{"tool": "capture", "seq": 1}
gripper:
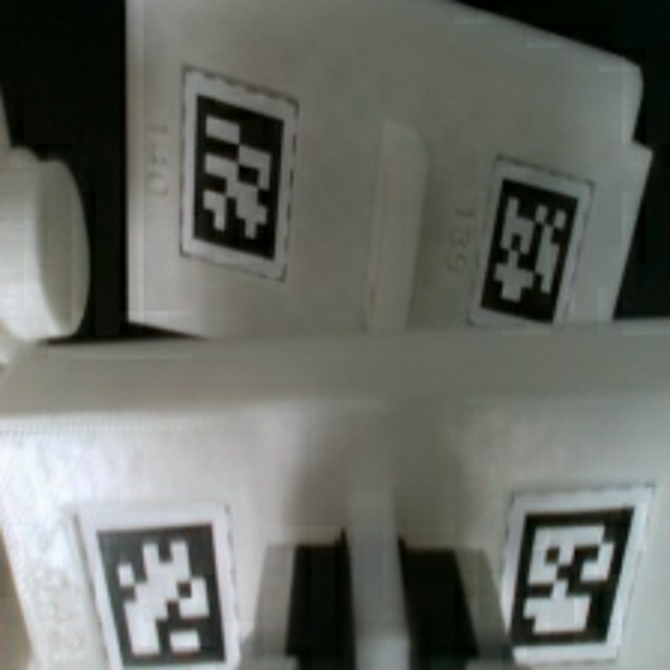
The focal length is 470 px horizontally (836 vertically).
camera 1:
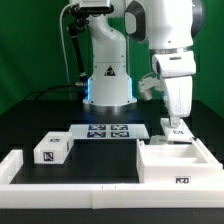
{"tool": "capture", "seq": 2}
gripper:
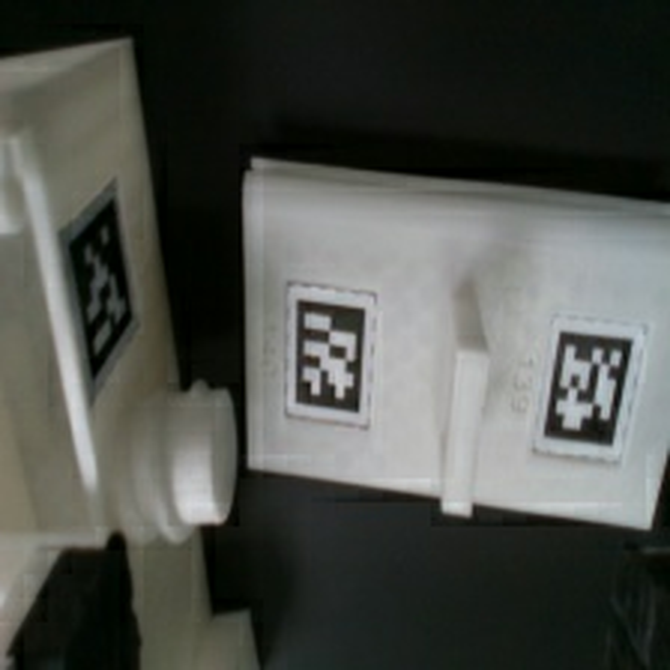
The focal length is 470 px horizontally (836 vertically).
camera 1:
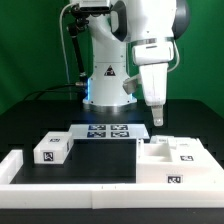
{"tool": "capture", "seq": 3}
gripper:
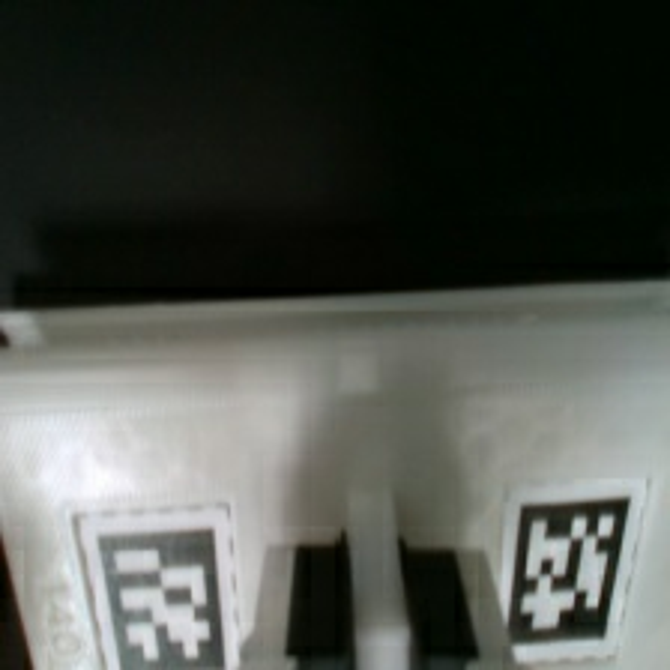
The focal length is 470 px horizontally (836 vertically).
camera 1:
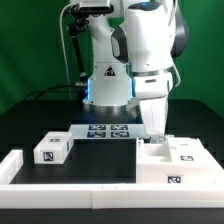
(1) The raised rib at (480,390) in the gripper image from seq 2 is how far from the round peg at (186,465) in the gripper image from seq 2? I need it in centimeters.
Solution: A string stretched from the round peg at (186,465) in the gripper image from seq 2 to the raised rib at (480,390) in the gripper image from seq 2 would measure 7.6 cm.
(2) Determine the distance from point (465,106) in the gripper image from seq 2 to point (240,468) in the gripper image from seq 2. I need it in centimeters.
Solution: Taking depth into account, point (465,106) in the gripper image from seq 2 and point (240,468) in the gripper image from seq 2 are 10.1 cm apart.
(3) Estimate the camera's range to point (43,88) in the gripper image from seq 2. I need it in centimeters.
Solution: Point (43,88) in the gripper image from seq 2 has a depth from the camera of 9.9 cm.
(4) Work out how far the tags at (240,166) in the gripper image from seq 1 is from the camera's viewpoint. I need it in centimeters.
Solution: The tags at (240,166) in the gripper image from seq 1 sits 11.3 cm from the camera.
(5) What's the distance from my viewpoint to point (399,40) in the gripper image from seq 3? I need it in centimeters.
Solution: The estimated depth of point (399,40) in the gripper image from seq 3 from the camera is 8.0 cm.
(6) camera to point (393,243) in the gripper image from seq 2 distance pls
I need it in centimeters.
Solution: The camera depth at point (393,243) in the gripper image from seq 2 is 13.1 cm.
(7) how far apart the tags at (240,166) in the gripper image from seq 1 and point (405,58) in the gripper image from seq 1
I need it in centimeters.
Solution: The Euclidean distance from the tags at (240,166) in the gripper image from seq 1 to point (405,58) in the gripper image from seq 1 measures 4.1 cm.
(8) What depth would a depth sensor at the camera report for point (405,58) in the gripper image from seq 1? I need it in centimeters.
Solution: Relative to the camera, point (405,58) in the gripper image from seq 1 sits at a depth of 10.9 cm.
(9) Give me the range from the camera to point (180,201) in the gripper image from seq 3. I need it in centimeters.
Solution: The camera is separated from point (180,201) in the gripper image from seq 3 by 8.6 cm.
